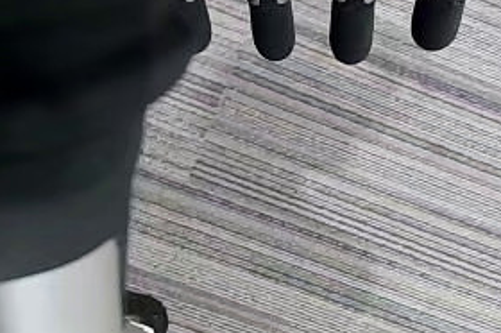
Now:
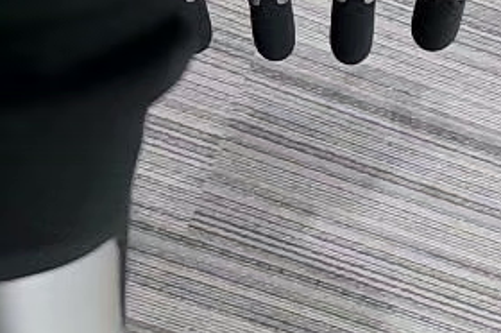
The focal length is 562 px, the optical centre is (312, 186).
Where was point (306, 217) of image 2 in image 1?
[310, 170]
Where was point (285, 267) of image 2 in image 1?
[287, 220]
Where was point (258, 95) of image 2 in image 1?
hidden
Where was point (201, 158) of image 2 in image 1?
[203, 106]
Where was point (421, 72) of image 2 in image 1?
hidden
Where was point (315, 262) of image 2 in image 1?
[317, 216]
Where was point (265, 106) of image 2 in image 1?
hidden
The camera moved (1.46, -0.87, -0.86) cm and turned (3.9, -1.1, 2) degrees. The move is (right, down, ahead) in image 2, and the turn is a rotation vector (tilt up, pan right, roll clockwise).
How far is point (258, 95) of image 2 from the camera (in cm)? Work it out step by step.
Same point in image 1: hidden, so can't triangulate
Depth by eye ≈ 61.4 cm
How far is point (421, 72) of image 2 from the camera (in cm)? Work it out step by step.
Same point in image 1: hidden, so can't triangulate
Depth by eye ≈ 63.5 cm
